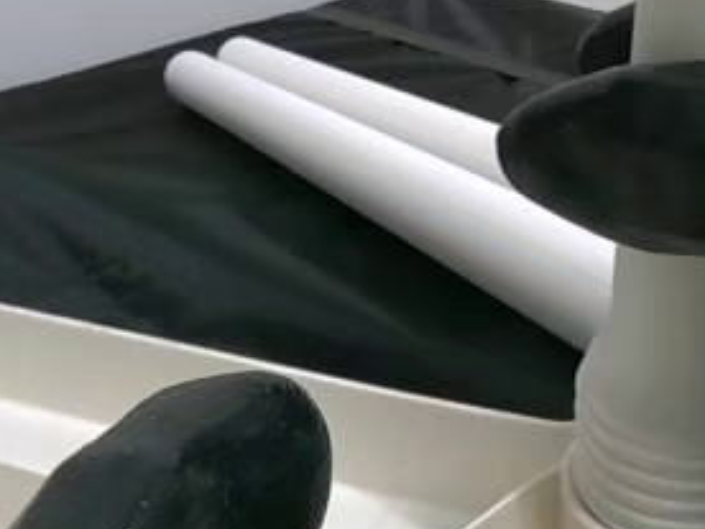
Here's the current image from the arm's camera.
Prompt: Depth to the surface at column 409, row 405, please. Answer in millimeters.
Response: 263 mm.

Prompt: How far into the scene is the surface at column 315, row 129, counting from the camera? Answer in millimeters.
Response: 430 mm.

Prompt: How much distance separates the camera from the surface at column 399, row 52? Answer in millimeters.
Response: 665 mm.

